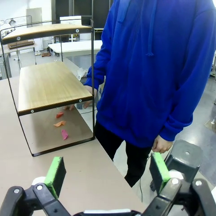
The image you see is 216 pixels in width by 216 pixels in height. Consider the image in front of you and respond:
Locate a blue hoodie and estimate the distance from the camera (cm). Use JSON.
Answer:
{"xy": [154, 68], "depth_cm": 45.4}

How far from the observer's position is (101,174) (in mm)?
406

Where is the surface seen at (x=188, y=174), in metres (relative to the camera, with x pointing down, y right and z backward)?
(0.465, 0.579, -0.985)

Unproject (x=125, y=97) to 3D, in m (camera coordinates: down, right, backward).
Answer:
(-0.039, 0.064, -0.590)

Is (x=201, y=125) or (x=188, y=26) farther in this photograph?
(x=201, y=125)

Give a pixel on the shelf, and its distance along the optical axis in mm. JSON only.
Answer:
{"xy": [48, 86], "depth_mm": 477}

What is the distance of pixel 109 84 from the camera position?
61.3 cm

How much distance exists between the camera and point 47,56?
15.132 feet

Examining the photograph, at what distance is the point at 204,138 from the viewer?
1.760 m

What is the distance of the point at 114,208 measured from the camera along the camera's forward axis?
321 millimetres

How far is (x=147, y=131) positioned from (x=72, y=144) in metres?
0.264

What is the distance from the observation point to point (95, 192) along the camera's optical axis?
1.168ft

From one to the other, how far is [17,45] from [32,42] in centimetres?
22.4

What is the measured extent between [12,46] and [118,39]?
85.06 inches

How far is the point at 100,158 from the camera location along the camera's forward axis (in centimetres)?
45.5

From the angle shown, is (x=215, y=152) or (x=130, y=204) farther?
(x=215, y=152)

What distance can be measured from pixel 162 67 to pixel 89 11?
7332 millimetres

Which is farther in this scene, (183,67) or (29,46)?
(29,46)

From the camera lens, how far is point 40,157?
438mm
